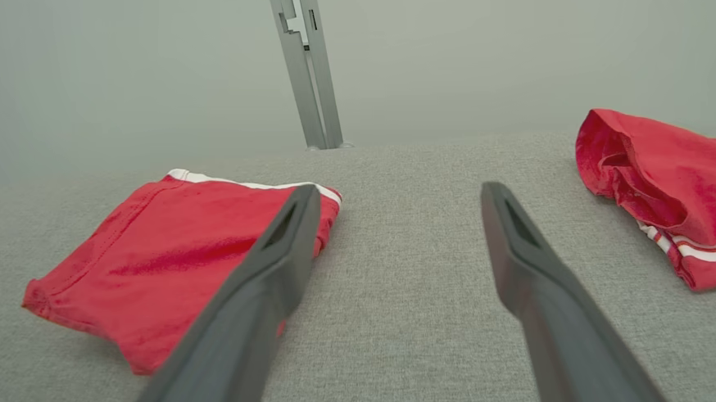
- Compare the depth of point column 334, row 47 and point column 640, row 179. Which is farther?
- Depth comparison of point column 334, row 47 and point column 640, row 179: the farther is point column 334, row 47.
- Depth of point column 332, row 28 from the viewer, in cm?
- The distance between the camera and point column 332, row 28 comes out to 70.5 cm.
- is point column 713, row 206 closer than 10 cm to the camera
- no
